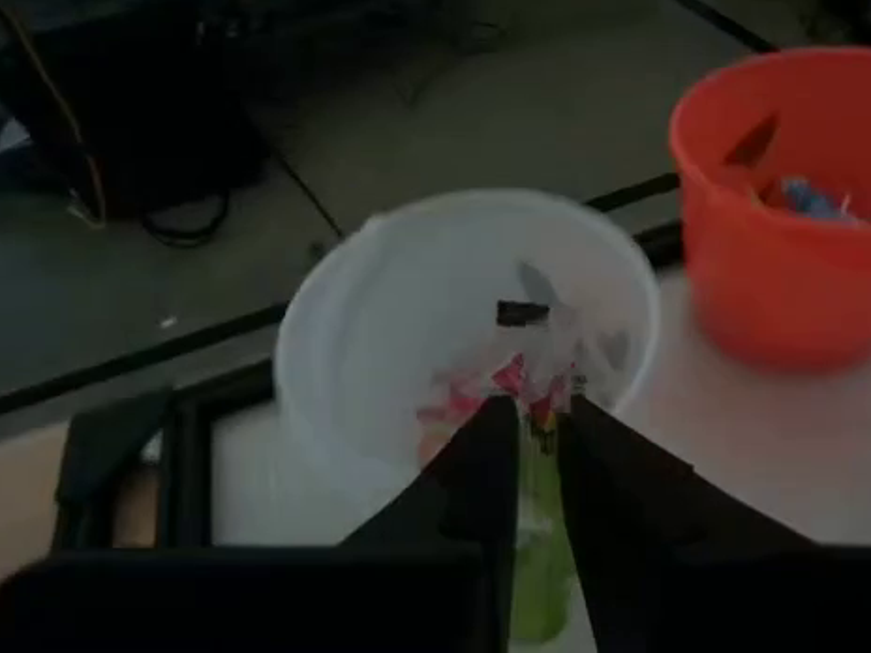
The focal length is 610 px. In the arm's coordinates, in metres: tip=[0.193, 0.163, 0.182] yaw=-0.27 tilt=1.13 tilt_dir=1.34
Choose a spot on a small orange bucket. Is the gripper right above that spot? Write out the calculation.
Small orange bucket: at (847, 186)
Going straight down, the gripper lands: below the picture
Offset right in the picture ~ 0.183 m
Offset up in the picture ~ 0.229 m
Picture right, in the arm's axes = (cos(yaw), sin(yaw)) = (cos(-0.27), sin(-0.27)) = (0.964, -0.267)
Picture up, in the arm's axes = (-sin(yaw), cos(yaw)) = (0.267, 0.964)
Move = offset right * picture right + offset up * picture up = 0.183 * (0.964, -0.267) + 0.229 * (0.267, 0.964) = (0.238, 0.172) m
New position = tip + move = (0.193, 0.163) + (0.238, 0.172) = (0.431, 0.335) m
Length of the move = sqrt(0.238**2 + 0.172**2) = 0.294 m
Lined up (within 0.02 m)? 0.294 >= 0.02, so no
